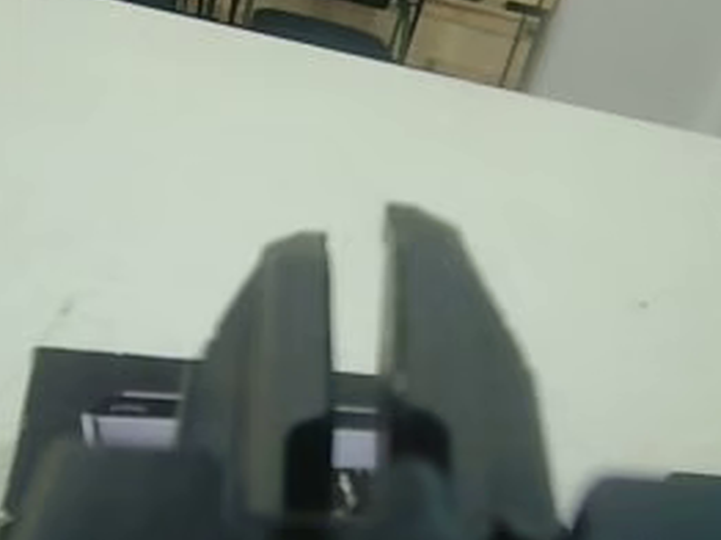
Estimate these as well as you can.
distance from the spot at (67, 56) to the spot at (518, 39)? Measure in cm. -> 226.0 cm.
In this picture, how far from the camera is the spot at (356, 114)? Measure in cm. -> 51.4 cm.
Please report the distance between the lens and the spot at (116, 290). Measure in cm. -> 25.6 cm.
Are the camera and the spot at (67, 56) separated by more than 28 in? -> No.
